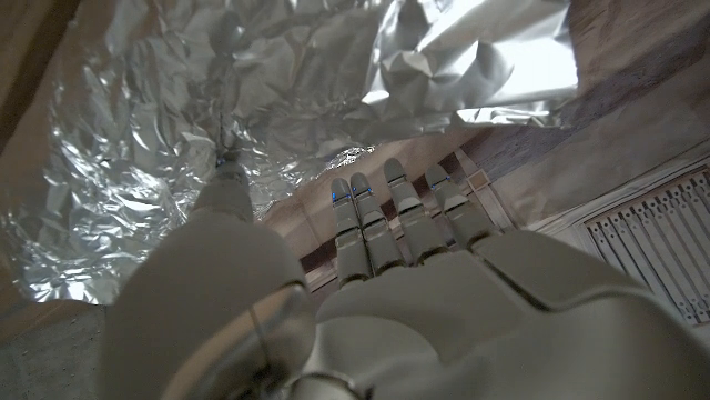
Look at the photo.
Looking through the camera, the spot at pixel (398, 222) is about 45.6 cm away.
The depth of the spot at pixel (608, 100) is 35.1 cm.
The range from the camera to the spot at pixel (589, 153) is 35.5 cm.
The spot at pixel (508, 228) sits 38.7 cm from the camera.
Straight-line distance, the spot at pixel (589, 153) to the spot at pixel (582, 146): 1.3 cm.
